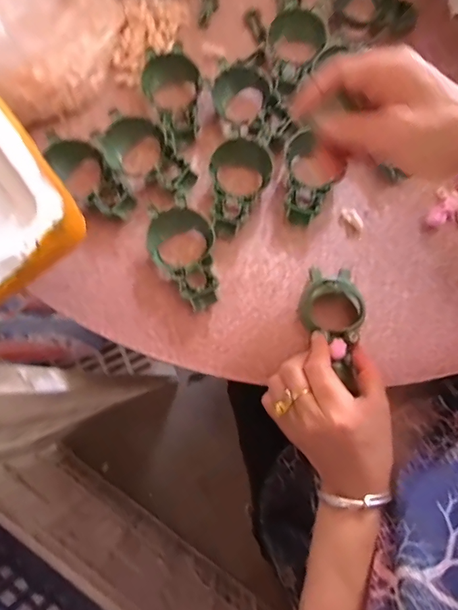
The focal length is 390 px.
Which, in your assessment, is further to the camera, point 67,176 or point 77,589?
point 77,589

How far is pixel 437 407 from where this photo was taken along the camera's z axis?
0.394 metres

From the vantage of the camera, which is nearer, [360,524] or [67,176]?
[360,524]

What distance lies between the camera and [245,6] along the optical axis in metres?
0.433

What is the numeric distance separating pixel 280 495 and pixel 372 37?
0.532 meters

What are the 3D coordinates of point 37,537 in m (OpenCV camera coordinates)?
(-0.312, 0.379, 0.641)

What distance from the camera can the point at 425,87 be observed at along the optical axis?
24.6 cm

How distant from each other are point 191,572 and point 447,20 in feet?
3.649

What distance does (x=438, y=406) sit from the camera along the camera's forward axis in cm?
39.6

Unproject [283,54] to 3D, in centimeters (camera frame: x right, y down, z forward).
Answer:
(6.1, -27.6, 43.0)

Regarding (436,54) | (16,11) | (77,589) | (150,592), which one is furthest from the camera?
(150,592)

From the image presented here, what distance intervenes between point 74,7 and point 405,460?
0.524 metres

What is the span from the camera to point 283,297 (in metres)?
0.366

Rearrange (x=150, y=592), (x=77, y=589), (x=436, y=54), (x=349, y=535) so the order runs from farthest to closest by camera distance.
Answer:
1. (x=150, y=592)
2. (x=77, y=589)
3. (x=436, y=54)
4. (x=349, y=535)

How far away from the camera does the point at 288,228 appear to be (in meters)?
0.379

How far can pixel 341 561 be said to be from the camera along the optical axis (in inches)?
11.89

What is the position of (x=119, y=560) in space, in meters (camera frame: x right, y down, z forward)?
(-0.209, 0.489, 0.749)

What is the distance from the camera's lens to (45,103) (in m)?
0.383

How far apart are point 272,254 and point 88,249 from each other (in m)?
0.174

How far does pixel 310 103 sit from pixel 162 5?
267mm

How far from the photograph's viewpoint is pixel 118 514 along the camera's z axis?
92.7 centimetres

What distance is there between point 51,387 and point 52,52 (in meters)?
0.313
